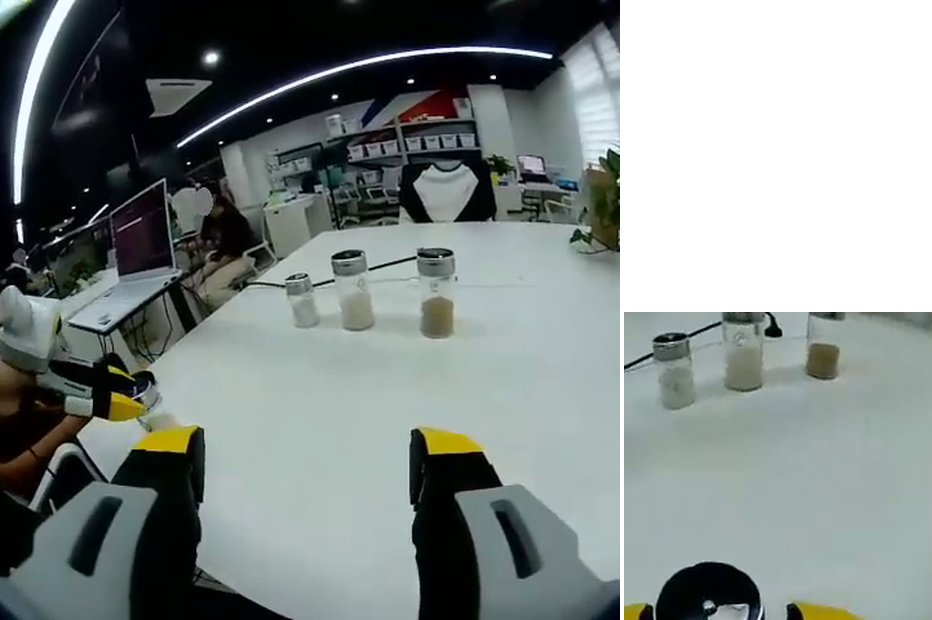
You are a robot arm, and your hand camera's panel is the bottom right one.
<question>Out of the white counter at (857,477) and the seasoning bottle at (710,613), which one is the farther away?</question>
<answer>white counter</answer>
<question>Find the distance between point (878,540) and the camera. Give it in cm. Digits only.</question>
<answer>24.4</answer>
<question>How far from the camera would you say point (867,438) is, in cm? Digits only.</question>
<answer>35.3</answer>
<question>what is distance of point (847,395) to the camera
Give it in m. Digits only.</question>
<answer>0.427</answer>
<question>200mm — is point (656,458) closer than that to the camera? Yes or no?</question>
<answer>No</answer>
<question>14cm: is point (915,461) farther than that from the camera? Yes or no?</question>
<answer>Yes</answer>
